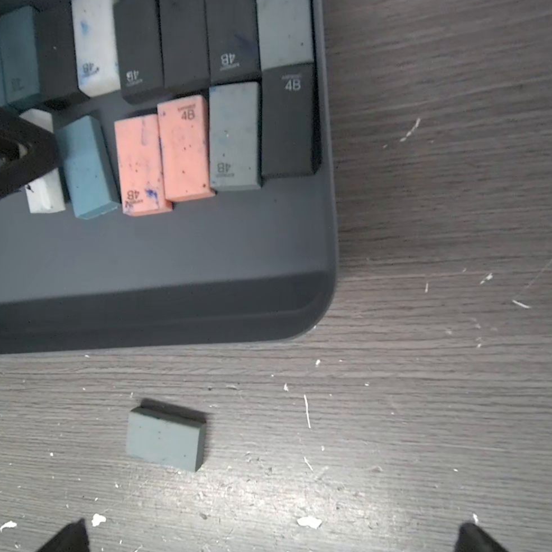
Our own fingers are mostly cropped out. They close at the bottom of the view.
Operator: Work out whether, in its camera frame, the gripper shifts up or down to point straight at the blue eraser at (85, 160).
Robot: up
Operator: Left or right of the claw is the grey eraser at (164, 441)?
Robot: left
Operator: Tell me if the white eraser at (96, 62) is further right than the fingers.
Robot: no
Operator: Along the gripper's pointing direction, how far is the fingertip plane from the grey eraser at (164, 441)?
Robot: 101 mm
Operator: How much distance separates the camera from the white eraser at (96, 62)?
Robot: 199 mm
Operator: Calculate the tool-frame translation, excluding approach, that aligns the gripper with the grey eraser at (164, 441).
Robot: left 67 mm, then down 62 mm
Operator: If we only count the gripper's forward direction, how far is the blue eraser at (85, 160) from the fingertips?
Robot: 157 mm
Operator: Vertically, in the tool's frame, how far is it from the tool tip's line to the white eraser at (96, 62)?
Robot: up 115 mm
